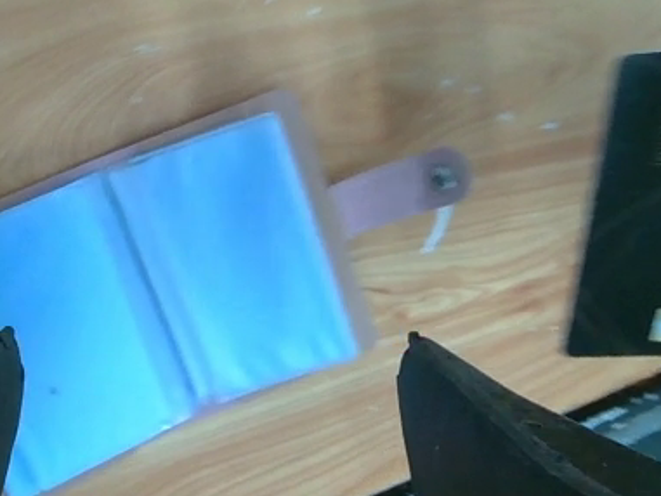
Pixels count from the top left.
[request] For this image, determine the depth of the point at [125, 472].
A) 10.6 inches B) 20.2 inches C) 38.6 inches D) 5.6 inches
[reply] A
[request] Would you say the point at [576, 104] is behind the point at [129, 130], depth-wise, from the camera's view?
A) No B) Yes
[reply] B
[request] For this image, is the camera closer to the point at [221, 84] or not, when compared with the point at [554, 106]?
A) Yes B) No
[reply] A
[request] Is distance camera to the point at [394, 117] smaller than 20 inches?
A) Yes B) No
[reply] A
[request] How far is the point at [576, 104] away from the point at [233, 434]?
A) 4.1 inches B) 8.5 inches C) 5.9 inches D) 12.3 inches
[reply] B
